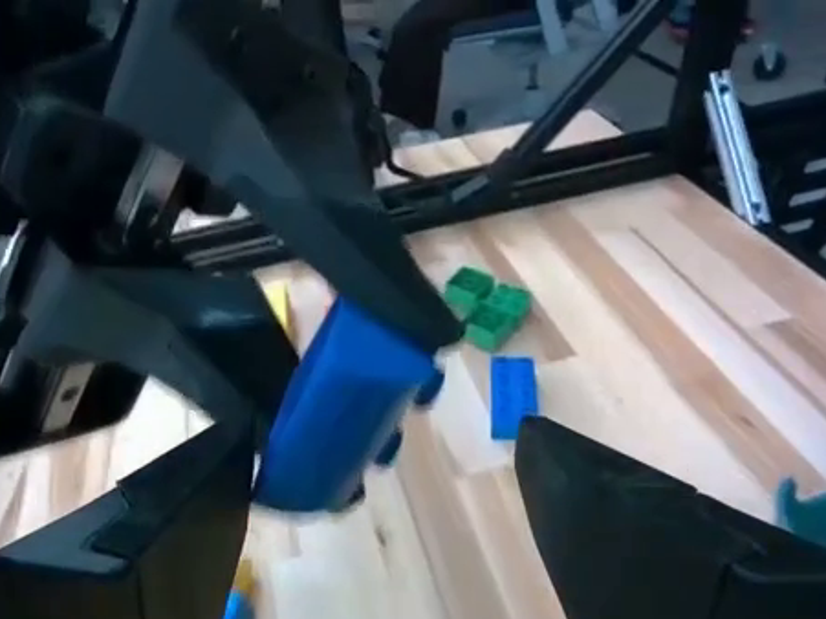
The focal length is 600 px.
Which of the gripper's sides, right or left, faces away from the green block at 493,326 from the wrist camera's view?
left

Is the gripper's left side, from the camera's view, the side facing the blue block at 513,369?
no

